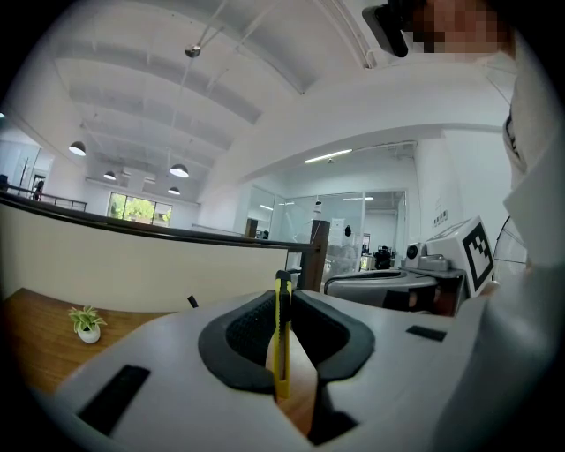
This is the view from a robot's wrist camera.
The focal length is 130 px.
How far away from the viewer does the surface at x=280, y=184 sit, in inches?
166.3 inches
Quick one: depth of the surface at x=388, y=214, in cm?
414.5 centimeters
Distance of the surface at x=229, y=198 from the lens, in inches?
137.0 inches
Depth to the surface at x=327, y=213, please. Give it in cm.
336.0 centimeters
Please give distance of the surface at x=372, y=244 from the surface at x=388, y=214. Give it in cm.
128.7 centimeters
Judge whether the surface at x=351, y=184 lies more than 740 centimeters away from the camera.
Nope
